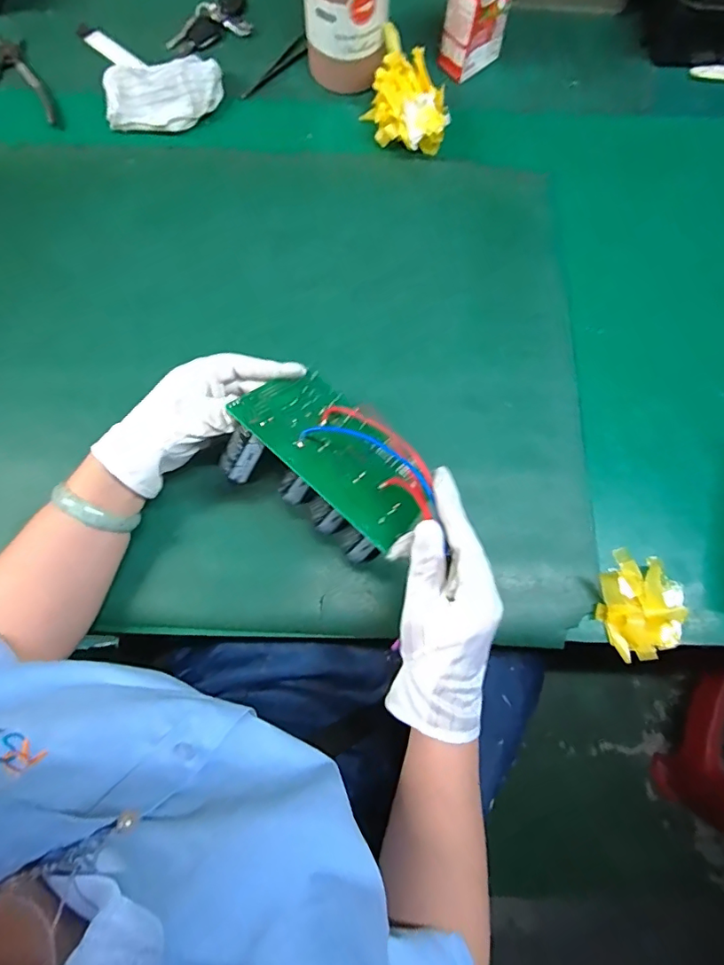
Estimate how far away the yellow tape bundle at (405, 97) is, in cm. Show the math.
Opposite edges: (389, 22), (432, 156)
True size ≈ 15.6 cm
Size in pixels = √((432 − 389)² + (156 − 22)²) = 141 px
Focal length ≈ 500 px
Depth = focal length × true size ÷ size in pixels = 500 × 15.6 ÷ 141 = 55.3 cm
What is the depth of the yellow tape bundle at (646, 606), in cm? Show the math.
Opposite edges: (625, 551), (625, 663)
True size ≈ 10.1 cm
Size in pixels = 663 − 551 = 112 px
Depth = focal length × true size ÷ size in pixels = 500 × 10.1 ÷ 112 = 45.1 cm
